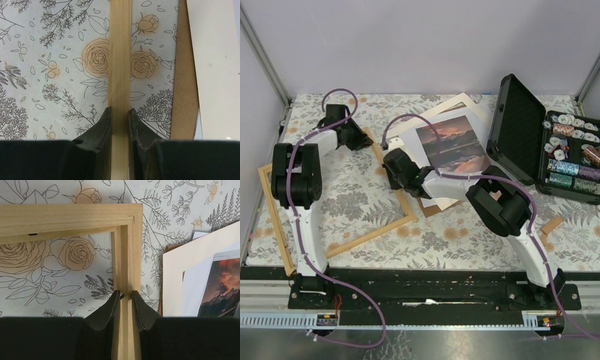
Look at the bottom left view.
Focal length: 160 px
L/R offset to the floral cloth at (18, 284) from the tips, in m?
Left 0.071 m

